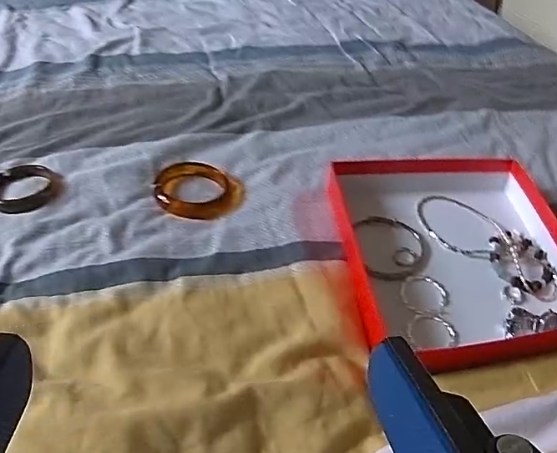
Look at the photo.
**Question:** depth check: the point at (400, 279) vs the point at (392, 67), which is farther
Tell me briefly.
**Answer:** It would be the point at (392, 67).

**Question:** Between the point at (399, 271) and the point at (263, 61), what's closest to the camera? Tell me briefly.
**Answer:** The nearer one is the point at (399, 271).

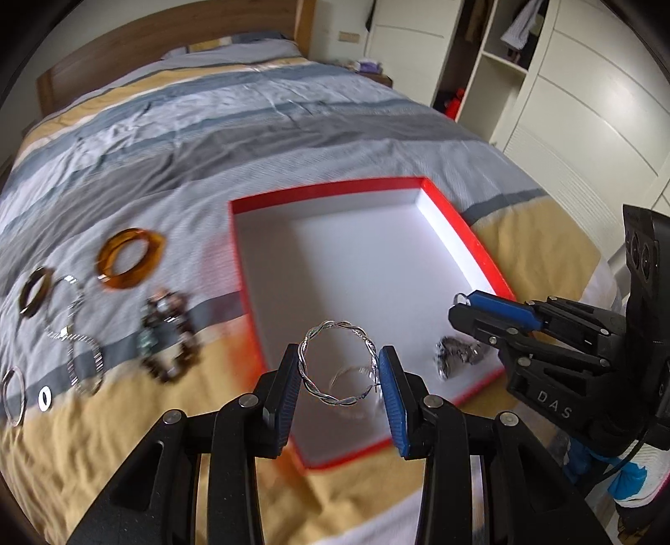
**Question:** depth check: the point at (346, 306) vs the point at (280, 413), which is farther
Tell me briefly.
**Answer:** It would be the point at (346, 306).

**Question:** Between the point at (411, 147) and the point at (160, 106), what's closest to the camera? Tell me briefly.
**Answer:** The nearer one is the point at (411, 147).

